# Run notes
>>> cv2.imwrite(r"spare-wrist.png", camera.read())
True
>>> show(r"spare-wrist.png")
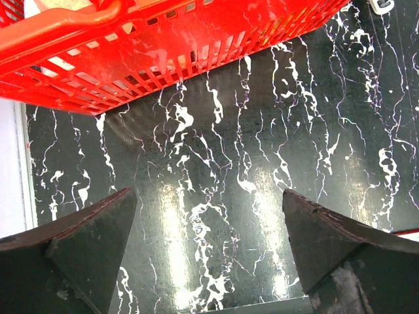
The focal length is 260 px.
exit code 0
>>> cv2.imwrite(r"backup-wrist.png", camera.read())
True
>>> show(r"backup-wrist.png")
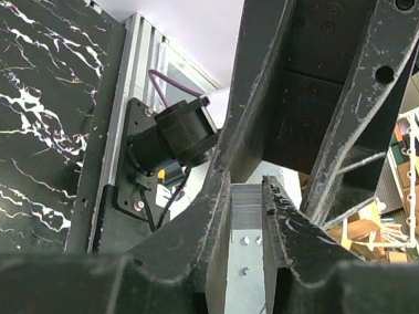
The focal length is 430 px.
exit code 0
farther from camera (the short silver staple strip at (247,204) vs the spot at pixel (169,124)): The spot at pixel (169,124)
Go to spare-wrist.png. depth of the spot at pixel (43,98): 25.2 centimeters
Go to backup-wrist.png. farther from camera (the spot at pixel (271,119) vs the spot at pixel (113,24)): The spot at pixel (113,24)
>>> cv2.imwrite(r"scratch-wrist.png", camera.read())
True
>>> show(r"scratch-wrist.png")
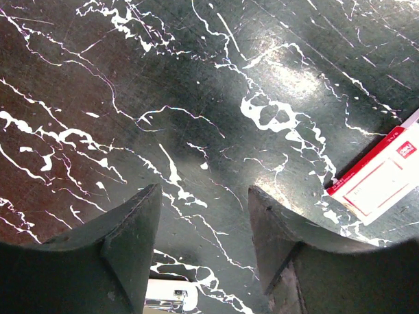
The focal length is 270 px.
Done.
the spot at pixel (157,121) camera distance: 20.3 centimeters
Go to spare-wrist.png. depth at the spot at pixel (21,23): 14.2 centimeters
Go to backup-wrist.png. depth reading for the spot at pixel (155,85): 74.3 centimeters
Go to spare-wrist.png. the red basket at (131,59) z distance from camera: 24.3 centimeters
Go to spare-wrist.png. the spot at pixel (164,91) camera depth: 38.9 centimeters
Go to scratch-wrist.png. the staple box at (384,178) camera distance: 19.2 centimeters
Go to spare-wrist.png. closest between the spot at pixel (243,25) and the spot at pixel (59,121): The spot at pixel (243,25)
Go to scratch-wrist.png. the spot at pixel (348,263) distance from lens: 4.7 centimeters
